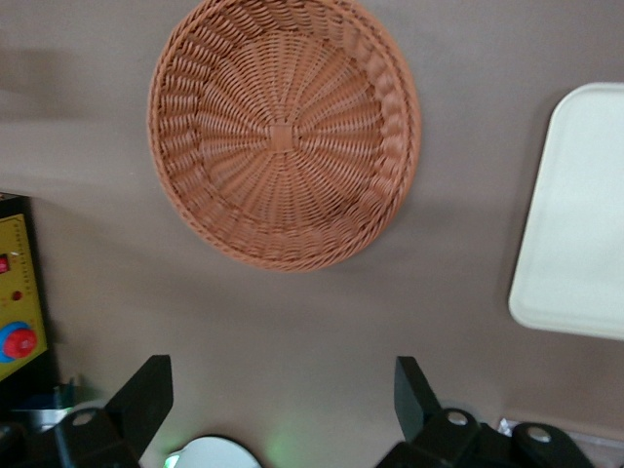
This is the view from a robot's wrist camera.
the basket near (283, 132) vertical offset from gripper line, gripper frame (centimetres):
12.7 up
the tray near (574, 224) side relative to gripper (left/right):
right
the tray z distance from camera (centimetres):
40.8
